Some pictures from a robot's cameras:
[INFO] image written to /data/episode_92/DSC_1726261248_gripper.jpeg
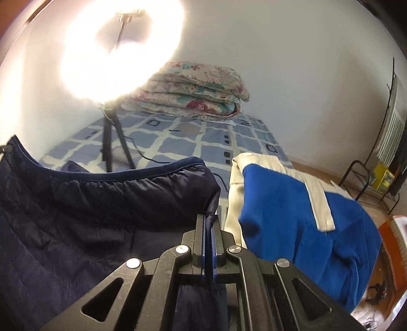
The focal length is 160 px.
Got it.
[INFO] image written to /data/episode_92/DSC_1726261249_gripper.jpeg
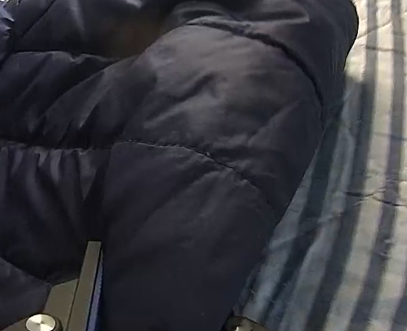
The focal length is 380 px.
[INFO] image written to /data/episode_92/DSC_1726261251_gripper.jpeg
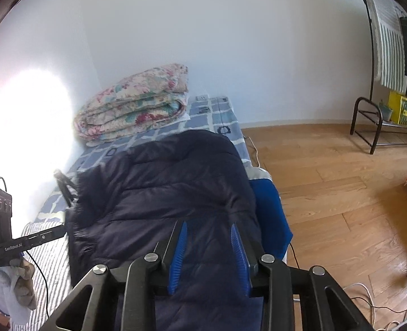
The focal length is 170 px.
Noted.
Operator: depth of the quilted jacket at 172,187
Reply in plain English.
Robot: 24.1 cm.
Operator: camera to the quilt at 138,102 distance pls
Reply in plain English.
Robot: The camera is 82.7 cm from the quilt at 138,102.
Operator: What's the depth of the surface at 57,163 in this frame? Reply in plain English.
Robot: Maybe 71.5 cm.
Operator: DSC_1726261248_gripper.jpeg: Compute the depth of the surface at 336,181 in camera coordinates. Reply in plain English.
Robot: Roughly 134.8 cm from the viewpoint.
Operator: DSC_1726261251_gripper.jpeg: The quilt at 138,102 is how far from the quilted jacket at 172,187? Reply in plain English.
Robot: They're about 75.3 cm apart.
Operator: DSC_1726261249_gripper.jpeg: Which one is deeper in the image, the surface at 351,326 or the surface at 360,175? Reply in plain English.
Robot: It's the surface at 360,175.
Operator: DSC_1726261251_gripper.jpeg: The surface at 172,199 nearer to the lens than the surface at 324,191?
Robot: Yes
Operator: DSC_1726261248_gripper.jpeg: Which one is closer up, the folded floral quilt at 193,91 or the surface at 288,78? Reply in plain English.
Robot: Going with the folded floral quilt at 193,91.
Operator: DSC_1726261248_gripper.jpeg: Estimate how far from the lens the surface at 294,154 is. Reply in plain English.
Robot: Maybe 137.6 cm.
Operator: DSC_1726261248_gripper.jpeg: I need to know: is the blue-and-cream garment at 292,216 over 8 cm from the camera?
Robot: Yes
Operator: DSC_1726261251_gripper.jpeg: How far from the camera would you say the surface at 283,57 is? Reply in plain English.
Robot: I'd estimate 99.8 cm.
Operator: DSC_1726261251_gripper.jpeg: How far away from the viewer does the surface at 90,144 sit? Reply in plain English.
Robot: Around 94.7 cm.
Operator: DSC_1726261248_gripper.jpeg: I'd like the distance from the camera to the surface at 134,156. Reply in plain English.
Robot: Roughly 45.6 cm.
